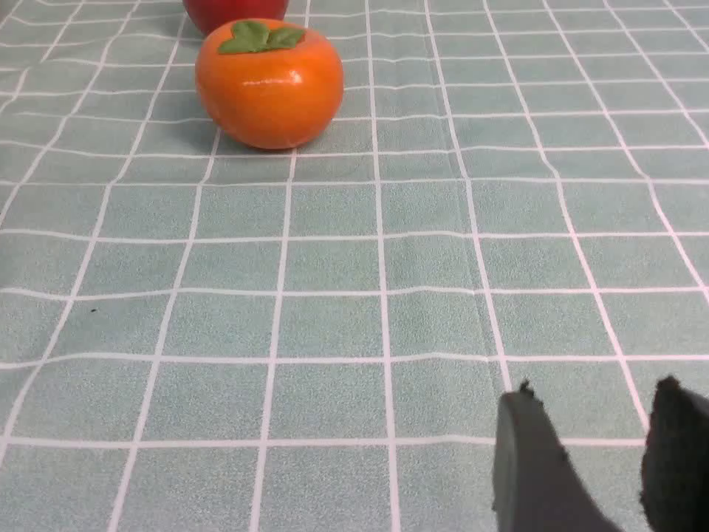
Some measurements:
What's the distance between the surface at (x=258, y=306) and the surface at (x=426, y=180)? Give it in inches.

Best guess: 5.0 in.

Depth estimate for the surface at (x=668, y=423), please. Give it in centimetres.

Around 10.2 cm.

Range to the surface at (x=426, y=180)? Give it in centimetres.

It's 37.2 cm away.

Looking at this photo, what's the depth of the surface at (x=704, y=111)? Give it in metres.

Estimated at 0.418 m.

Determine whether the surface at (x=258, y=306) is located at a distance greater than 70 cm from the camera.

No

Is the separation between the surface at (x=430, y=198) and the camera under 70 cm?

Yes

